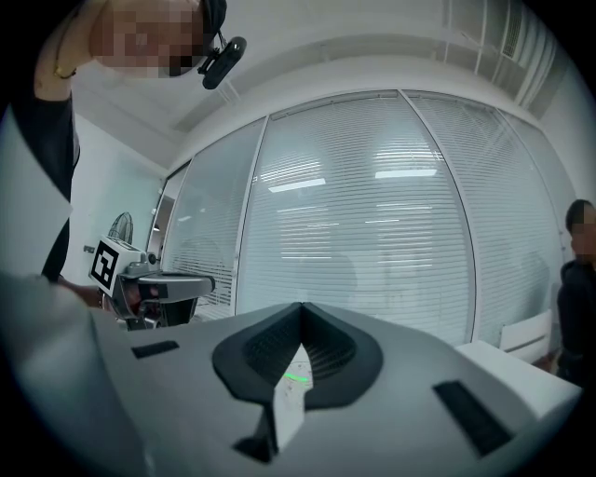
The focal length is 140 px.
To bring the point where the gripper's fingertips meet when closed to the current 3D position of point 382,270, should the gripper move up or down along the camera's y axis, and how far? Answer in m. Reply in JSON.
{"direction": "down", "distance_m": 0.080}

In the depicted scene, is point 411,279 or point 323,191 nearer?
point 411,279

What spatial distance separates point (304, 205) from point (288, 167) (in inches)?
10.95

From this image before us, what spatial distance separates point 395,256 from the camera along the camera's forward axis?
1.559 feet

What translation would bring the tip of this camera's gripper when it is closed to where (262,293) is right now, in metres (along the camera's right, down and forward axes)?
(-0.173, 0.221, 0.514)

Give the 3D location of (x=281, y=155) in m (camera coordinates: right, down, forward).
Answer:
(-0.116, -0.496, 0.796)

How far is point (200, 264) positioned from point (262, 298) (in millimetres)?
518

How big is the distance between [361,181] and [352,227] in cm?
22.7

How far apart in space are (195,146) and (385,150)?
2131 millimetres

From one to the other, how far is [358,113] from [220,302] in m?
1.413

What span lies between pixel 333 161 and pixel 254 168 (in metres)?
0.498

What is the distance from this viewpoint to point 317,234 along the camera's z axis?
602 mm

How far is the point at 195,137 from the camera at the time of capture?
156.3cm

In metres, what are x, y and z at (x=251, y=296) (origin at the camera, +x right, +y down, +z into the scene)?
(-0.236, 0.298, 0.633)

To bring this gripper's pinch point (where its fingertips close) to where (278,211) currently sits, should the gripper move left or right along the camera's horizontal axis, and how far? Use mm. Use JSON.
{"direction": "left", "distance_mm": 101}

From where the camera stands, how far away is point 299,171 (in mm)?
716

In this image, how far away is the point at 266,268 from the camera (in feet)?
2.105

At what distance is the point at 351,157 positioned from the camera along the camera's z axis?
633 mm

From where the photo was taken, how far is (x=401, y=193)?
0.514m

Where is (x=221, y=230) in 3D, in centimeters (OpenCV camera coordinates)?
(-48.5, -3.0, 79.5)

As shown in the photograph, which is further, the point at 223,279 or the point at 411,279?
the point at 223,279

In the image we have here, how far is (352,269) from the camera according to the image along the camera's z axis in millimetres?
520

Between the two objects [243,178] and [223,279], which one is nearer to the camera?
[223,279]

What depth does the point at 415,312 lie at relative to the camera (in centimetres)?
39.7

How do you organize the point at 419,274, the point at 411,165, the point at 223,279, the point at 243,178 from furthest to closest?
the point at 243,178
the point at 223,279
the point at 411,165
the point at 419,274

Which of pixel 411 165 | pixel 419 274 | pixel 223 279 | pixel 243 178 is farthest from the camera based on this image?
pixel 243 178

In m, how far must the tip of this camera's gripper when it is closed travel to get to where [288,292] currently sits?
0.515
